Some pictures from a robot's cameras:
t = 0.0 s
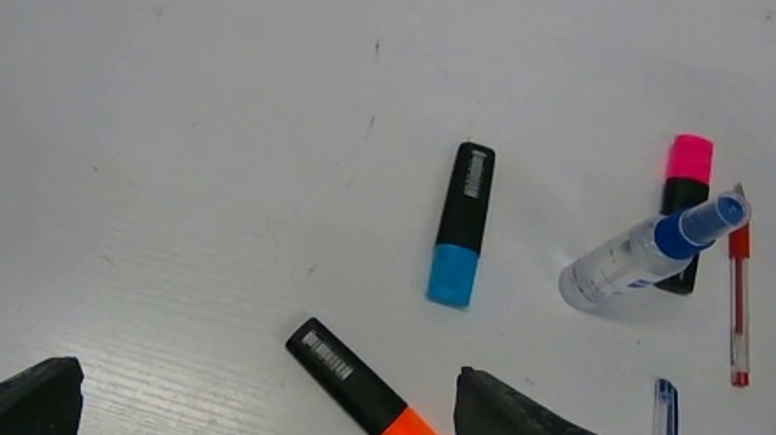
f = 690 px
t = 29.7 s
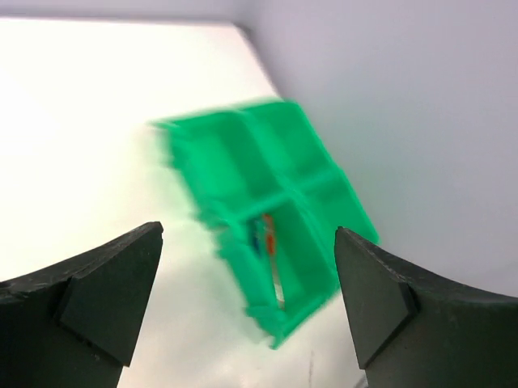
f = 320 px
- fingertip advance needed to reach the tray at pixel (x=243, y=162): 29.4cm
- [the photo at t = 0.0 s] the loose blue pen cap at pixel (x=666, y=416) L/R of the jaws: right
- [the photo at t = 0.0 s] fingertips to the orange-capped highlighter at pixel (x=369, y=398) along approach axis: 11.6cm
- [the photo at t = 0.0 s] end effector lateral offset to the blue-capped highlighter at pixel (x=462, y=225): right 10.5cm
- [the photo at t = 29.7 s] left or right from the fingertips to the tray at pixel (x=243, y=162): left
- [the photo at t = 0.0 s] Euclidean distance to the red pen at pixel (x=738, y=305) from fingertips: 40.5cm
